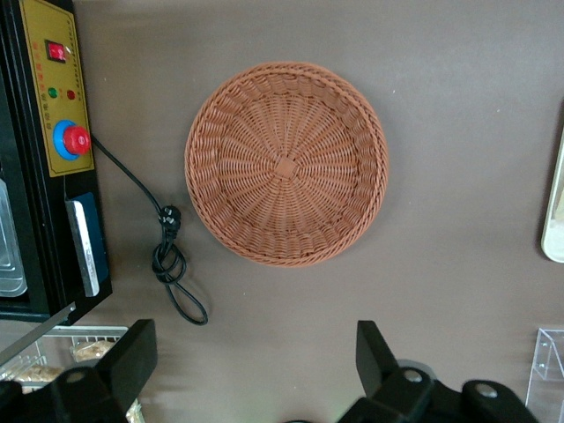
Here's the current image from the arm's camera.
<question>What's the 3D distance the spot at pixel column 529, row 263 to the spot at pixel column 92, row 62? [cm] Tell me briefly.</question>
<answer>roughly 75.8 cm</answer>
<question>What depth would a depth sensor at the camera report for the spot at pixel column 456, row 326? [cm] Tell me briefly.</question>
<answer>I'd say 57.9 cm.</answer>
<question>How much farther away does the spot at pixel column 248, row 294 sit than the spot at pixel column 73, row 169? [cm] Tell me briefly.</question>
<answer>Estimated 9.9 cm.</answer>
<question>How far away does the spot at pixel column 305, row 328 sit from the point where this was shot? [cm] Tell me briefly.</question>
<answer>Estimated at 61.3 cm.</answer>
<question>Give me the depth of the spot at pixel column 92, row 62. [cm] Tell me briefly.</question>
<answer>It's 53.2 cm away.</answer>
